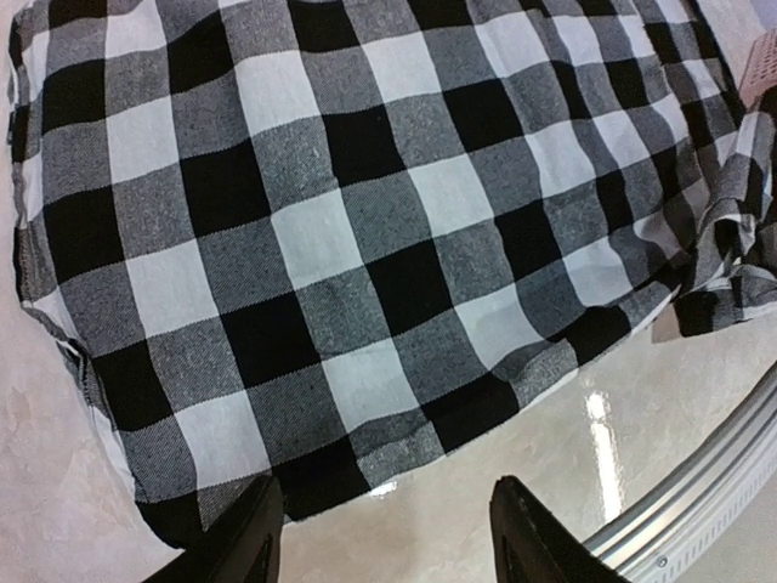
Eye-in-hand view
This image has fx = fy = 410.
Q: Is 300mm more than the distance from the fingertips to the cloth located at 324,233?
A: Yep.
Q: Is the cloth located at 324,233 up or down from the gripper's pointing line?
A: Up.
